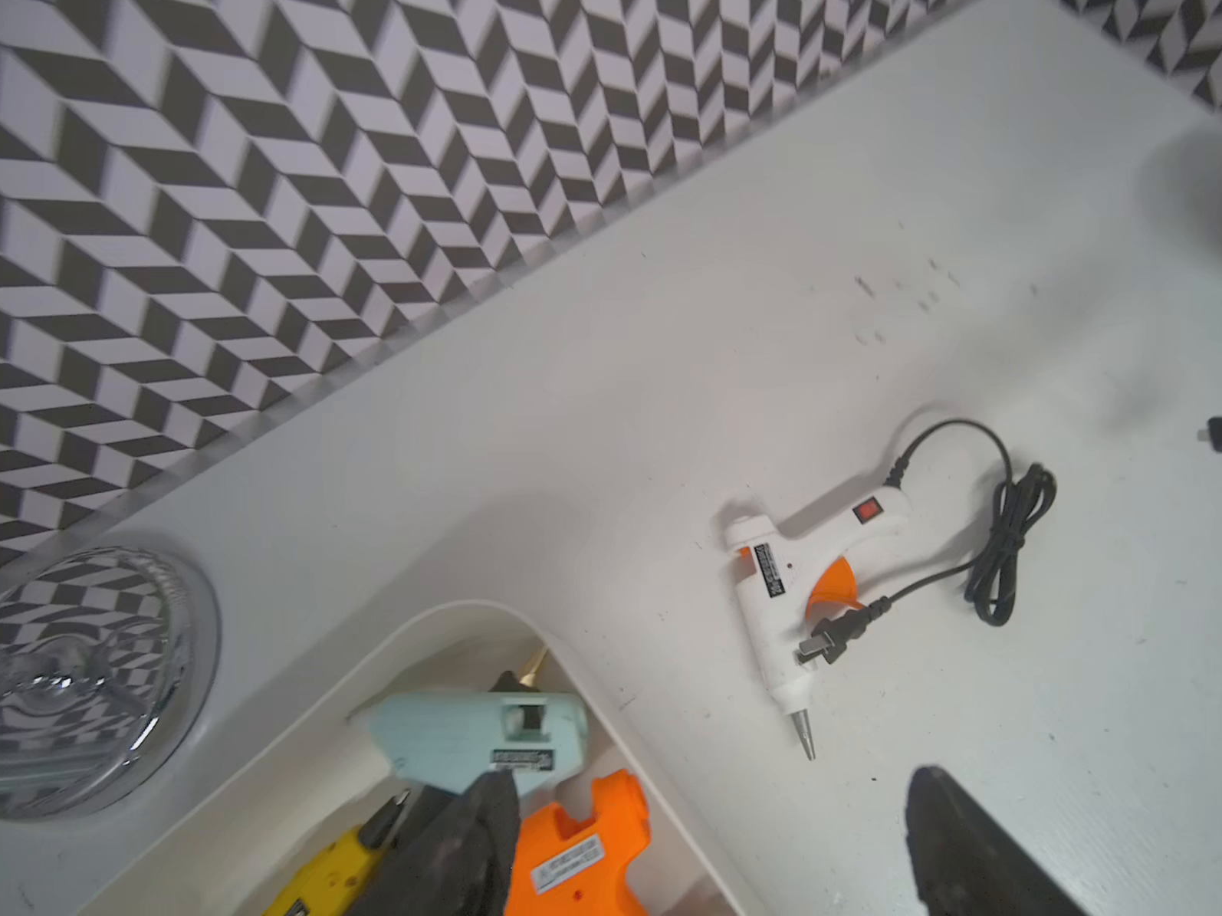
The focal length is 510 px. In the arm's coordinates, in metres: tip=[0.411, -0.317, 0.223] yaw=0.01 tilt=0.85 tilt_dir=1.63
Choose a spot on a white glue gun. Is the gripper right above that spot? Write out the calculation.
White glue gun: at (802, 572)
Spot straight below the gripper: (691, 716)
Offset right in the picture ~ 0.068 m
Offset up in the picture ~ 0.072 m
Picture right, in the arm's axes = (cos(yaw), sin(yaw)) = (cos(0.01), sin(0.01)) = (1.000, 0.010)
Picture up, in the arm's axes = (-sin(yaw), cos(yaw)) = (-0.010, 1.000)
Move = offset right * picture right + offset up * picture up = 0.068 * (1.000, 0.010) + 0.072 * (-0.010, 1.000) = (0.067, 0.073) m
Target = tip + move = (0.411, -0.317) + (0.067, 0.073) = (0.478, -0.244) m
Length of the move = sqrt(0.067**2 + 0.073**2) = 0.099 m
Lined up (within 0.02 m)? 0.099 >= 0.02, so no
